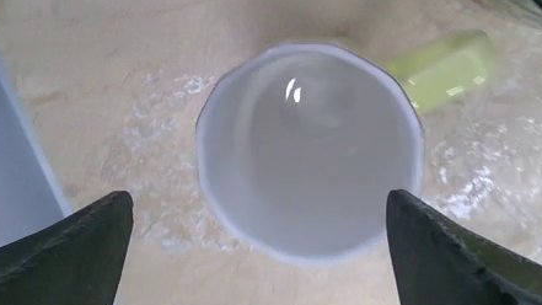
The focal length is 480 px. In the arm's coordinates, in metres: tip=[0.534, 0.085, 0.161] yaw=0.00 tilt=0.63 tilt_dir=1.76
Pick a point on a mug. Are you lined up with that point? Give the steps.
Mug: at (310, 134)
Going straight down, the gripper lands at: (301, 112)
Gap right in the image ~ 0.005 m
Gap up in the image ~ -0.014 m
Image right, in the arm's axes = (cos(yaw), sin(yaw)) = (cos(0.00), sin(0.00)) = (1.000, 0.000)
Image up, in the arm's axes = (-sin(yaw), cos(yaw)) = (0.000, 1.000)
Move = gap right * image right + gap up * image up = 0.005 * (1.000, 0.000) + (-0.014) * (0.000, 1.000) = (0.005, -0.014) m
New position = tip + move = (0.534, 0.085) + (0.005, -0.014) = (0.539, 0.071) m
Length of the move = sqrt(0.005**2 + (-0.014)**2) = 0.015 m
Lined up (within 0.02 m)? 0.015 < 0.02, so yes
